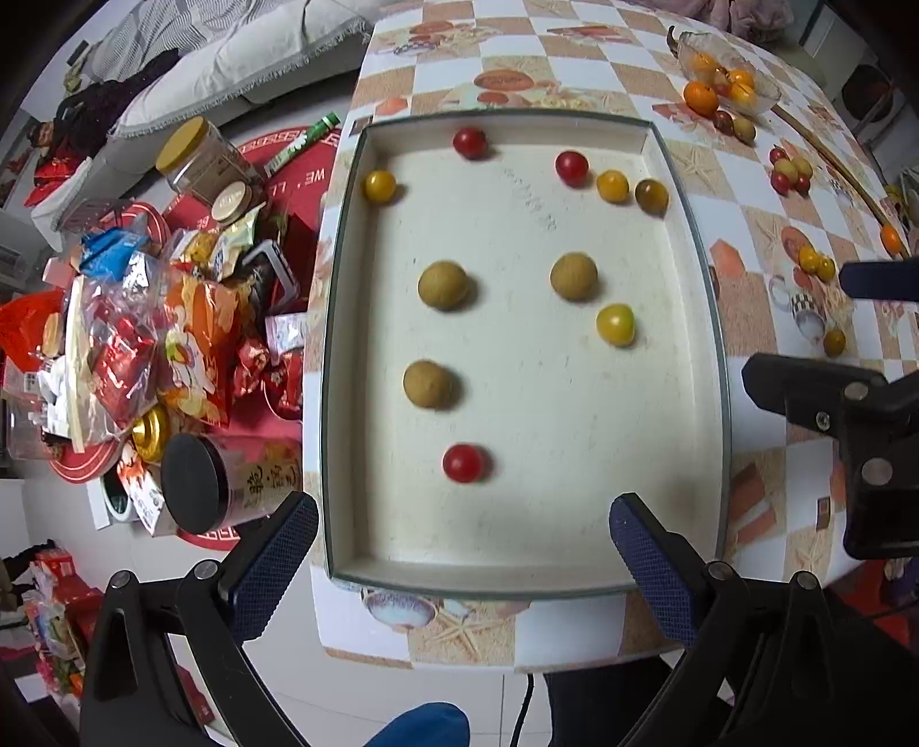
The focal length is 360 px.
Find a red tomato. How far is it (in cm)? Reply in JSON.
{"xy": [464, 462], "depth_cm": 17.0}
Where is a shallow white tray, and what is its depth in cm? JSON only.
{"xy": [579, 421], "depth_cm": 18.4}
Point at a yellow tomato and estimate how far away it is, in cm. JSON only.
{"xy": [610, 183], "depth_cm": 18.2}
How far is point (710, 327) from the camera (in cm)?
15.7
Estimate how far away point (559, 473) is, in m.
0.182
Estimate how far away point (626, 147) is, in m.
0.198
